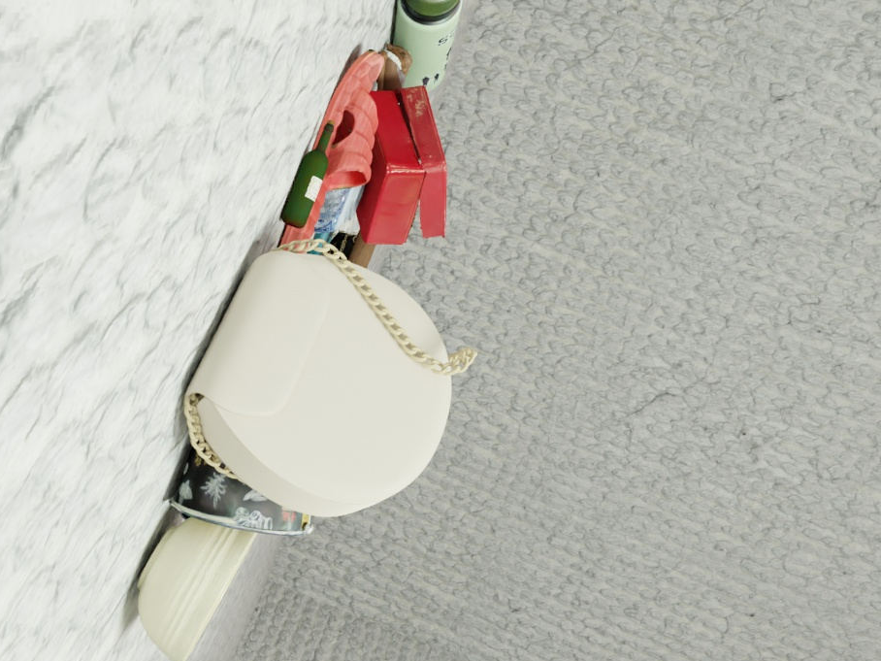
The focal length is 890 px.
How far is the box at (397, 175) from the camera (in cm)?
106.0
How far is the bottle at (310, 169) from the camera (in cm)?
84.5
